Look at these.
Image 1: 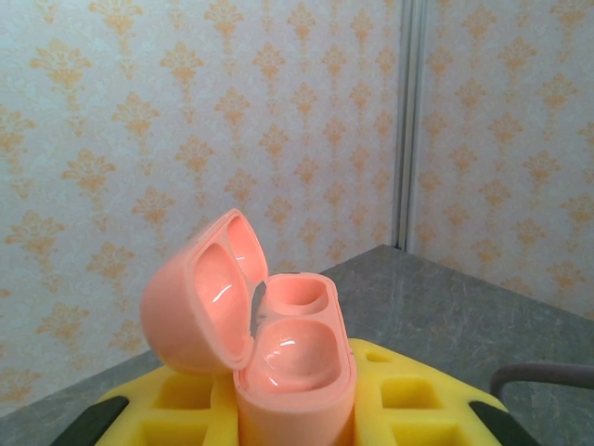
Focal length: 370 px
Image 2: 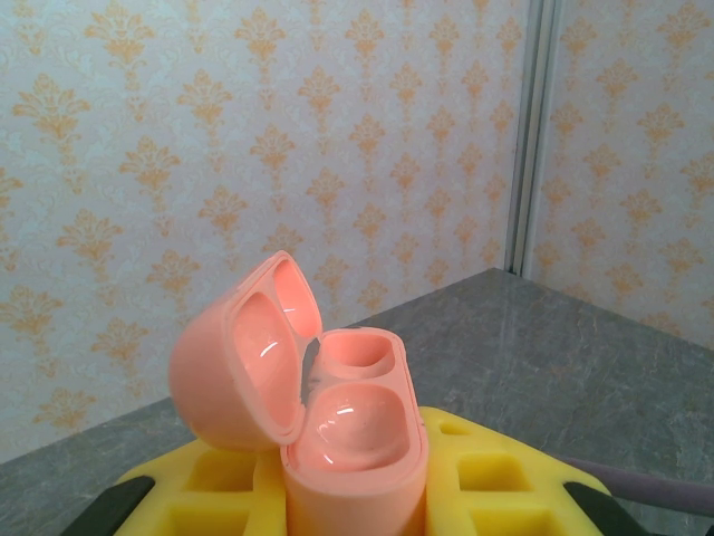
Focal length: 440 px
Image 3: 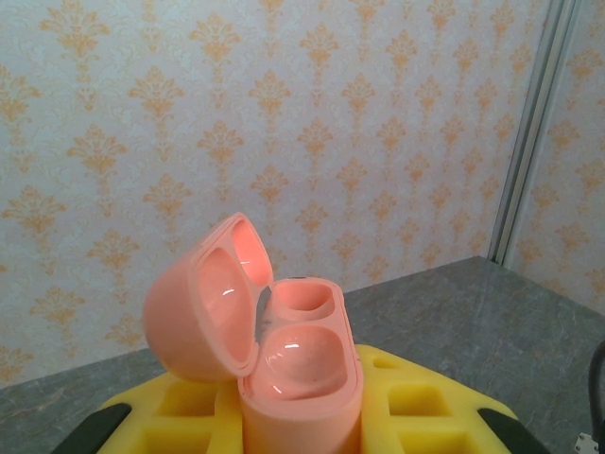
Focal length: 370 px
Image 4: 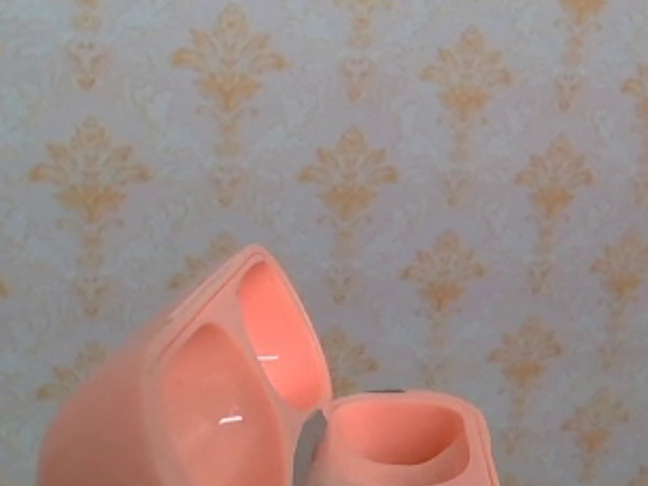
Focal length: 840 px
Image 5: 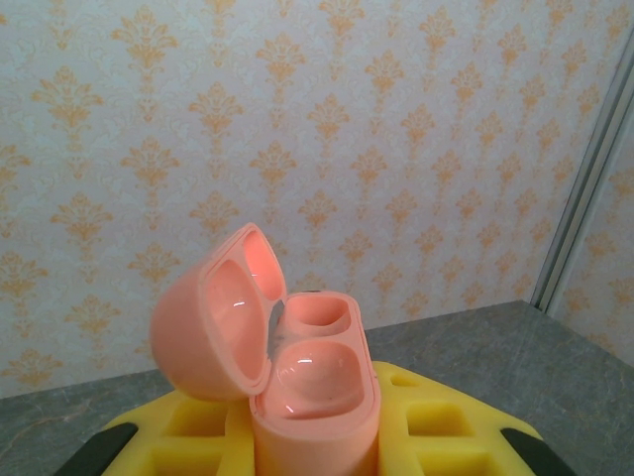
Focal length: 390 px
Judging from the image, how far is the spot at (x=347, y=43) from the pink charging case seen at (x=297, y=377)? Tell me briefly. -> I get 0.474 m.
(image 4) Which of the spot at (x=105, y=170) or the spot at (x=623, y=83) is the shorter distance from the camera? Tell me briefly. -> I'd say the spot at (x=105, y=170).
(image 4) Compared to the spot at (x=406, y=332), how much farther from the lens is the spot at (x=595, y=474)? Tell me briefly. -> 0.091 m, approximately.
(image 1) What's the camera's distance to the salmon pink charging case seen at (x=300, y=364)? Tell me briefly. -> It's 0.072 m away.
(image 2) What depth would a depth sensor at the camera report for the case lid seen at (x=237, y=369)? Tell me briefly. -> It's about 0.056 m away.
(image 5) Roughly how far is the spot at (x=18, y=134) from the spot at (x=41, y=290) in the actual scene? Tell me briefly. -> It comes to 0.171 m.
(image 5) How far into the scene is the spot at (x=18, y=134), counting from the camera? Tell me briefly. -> The spot at (x=18, y=134) sits about 0.371 m away.
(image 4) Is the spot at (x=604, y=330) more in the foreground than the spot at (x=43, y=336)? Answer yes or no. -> No.
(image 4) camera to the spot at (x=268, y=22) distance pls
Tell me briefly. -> I'd estimate 0.454 m.
